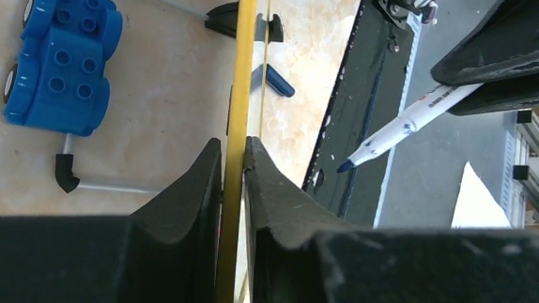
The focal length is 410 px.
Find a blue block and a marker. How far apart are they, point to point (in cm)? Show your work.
Blue block: pixel (55, 95), depth ≈ 23.1 cm
Marker: pixel (443, 98), depth ≈ 16.7 cm
Gap across the image ≈ 18.8 cm
Depth gap = 23.1 - 16.7 = 6.4 cm
Total distance = √(gap across the image² + depth gap²) = √(18.8² + 6.4²) = 19.9 cm
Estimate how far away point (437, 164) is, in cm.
57.8
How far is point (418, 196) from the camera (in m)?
0.534
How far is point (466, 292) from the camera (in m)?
0.032
